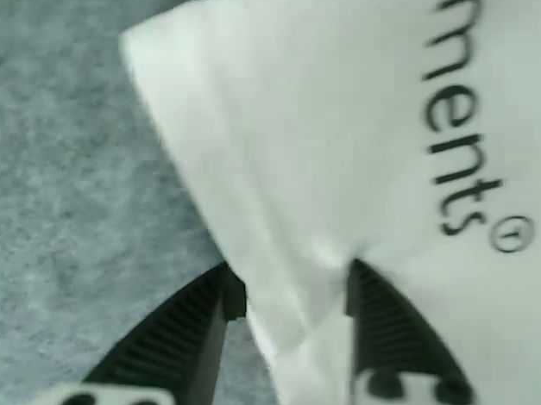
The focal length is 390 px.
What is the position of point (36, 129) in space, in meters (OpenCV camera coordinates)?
(-0.057, -0.018, 0.096)

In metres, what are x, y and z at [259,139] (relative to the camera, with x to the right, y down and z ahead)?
(-0.003, -0.017, 0.105)

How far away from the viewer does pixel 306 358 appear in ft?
0.438

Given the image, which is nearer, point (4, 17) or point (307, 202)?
point (4, 17)

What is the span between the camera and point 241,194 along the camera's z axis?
0.361 ft

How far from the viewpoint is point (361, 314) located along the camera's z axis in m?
0.101

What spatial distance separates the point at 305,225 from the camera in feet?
0.380

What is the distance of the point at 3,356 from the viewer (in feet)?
0.408

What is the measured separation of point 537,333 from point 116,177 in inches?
5.61

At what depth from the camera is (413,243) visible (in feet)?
0.391

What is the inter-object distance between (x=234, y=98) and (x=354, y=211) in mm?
47

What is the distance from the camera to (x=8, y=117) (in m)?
0.094

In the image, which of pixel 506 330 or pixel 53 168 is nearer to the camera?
pixel 53 168

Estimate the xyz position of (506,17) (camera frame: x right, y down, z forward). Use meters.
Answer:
(0.057, -0.045, 0.094)

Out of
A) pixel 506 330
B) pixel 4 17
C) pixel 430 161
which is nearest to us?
pixel 4 17

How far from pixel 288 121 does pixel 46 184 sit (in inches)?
2.58

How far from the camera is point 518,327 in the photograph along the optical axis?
0.130 meters

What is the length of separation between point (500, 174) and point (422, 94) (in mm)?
33

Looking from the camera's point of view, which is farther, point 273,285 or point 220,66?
point 273,285

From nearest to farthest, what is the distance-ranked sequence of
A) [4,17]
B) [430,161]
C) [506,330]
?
[4,17] → [430,161] → [506,330]

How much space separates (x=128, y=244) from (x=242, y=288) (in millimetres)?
37

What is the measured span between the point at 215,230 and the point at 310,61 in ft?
0.174

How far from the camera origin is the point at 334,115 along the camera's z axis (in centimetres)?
10.3
